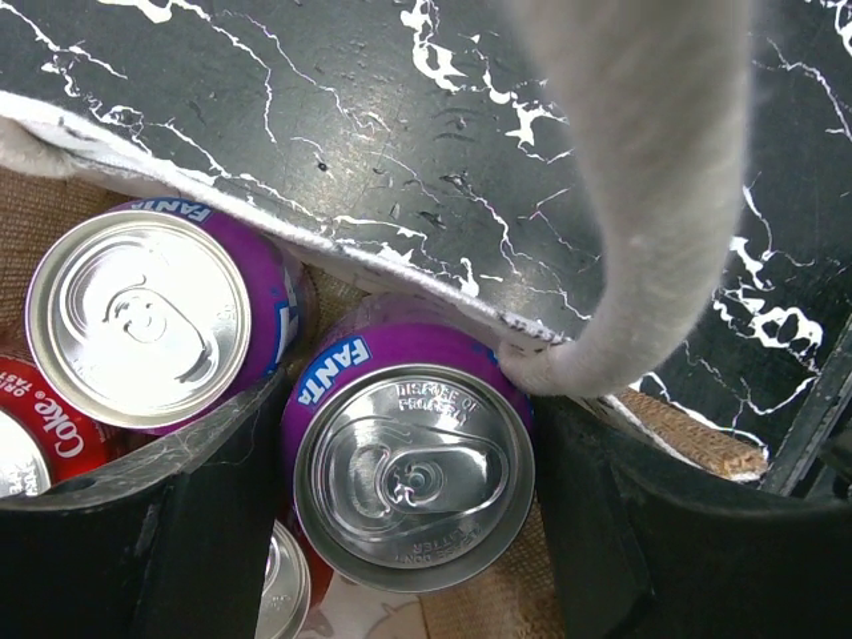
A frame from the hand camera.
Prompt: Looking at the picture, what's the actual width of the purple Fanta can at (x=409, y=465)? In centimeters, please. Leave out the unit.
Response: 6.1

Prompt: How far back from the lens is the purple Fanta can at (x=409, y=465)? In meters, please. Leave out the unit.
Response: 0.114

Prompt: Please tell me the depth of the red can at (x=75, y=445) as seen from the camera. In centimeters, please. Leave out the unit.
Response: 13.5

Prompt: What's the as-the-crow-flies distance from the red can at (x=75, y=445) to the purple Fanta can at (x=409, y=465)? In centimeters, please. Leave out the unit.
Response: 9.0

